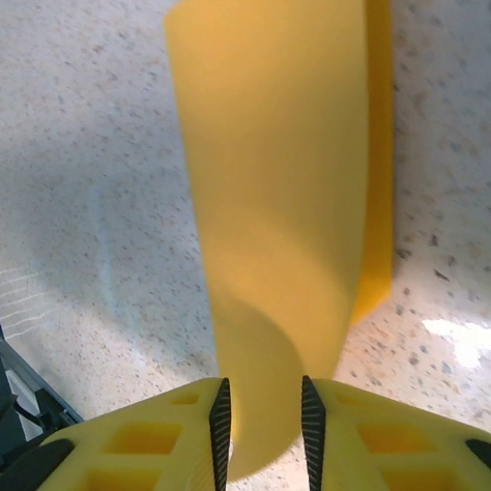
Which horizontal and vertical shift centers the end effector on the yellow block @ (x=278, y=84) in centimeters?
right 0.4, up 6.1

